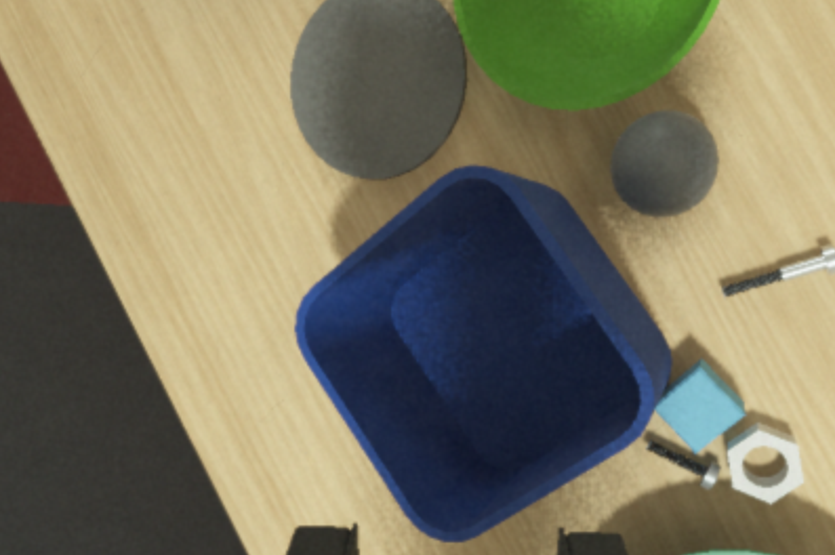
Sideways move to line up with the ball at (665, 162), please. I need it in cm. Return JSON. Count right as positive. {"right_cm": 7.2}
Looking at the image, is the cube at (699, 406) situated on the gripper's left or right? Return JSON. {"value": "right"}
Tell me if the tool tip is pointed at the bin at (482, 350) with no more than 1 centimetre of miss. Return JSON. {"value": false}
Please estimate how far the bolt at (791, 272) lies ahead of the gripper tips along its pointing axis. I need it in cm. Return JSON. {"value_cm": 14.1}
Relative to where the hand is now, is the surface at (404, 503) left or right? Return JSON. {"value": "left"}
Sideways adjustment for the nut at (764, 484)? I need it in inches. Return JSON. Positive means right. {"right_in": 4.8}
